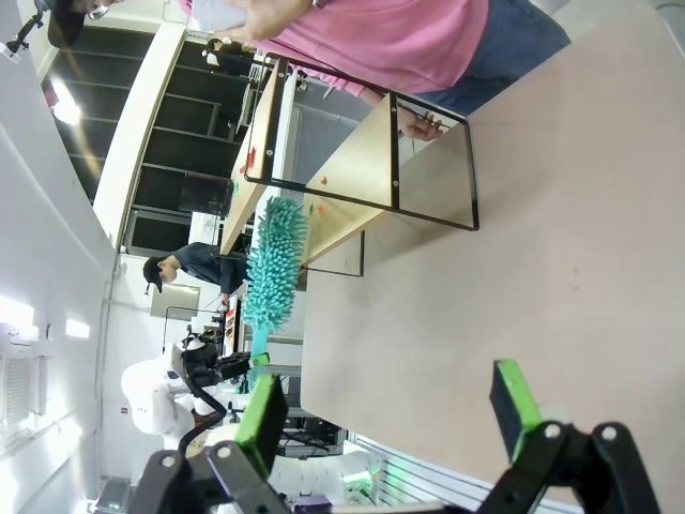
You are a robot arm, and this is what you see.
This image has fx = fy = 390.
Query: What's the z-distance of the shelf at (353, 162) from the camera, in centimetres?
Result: 63.2 cm or so.
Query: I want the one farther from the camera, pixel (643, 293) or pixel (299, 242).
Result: Probably pixel (299, 242).
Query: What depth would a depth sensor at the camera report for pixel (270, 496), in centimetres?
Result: 8.1 cm, roughly.
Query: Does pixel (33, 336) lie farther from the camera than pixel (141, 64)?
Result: no
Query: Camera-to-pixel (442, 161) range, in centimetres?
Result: 67.8 cm or so.
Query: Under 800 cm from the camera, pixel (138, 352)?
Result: yes
